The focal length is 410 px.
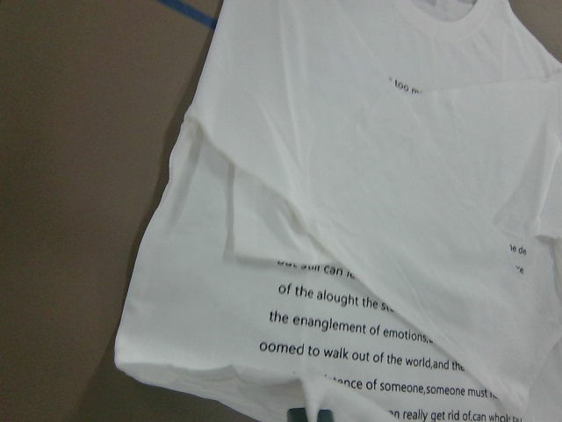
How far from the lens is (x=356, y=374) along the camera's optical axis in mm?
354

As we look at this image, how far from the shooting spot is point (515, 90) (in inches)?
20.54

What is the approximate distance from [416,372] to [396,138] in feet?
0.75

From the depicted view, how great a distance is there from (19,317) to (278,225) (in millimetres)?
195

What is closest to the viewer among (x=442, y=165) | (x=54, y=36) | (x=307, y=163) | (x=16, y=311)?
(x=16, y=311)

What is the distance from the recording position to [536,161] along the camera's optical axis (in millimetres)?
510

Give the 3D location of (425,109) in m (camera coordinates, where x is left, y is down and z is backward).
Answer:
(-0.158, -0.114, -0.447)

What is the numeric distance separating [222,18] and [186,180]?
0.15m

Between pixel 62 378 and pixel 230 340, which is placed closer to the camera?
pixel 62 378

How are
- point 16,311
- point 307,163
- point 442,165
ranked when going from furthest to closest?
1. point 442,165
2. point 307,163
3. point 16,311

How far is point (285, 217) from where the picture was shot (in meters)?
0.35

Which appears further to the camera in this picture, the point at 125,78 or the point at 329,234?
the point at 329,234

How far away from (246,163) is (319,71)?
124mm

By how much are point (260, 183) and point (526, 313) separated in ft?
1.13

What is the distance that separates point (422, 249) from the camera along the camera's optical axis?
413mm

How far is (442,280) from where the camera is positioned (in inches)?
16.40

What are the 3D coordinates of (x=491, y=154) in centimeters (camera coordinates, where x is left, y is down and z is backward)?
(-24.6, -6.9, -47.8)

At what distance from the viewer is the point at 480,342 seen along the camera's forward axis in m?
0.42

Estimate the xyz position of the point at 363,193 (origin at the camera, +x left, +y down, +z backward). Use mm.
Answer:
(-79, -19, -391)

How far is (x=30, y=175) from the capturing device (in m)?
0.27

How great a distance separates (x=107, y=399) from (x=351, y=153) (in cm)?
28.4

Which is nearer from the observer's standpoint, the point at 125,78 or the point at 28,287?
the point at 28,287

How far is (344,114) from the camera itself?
15.56 inches
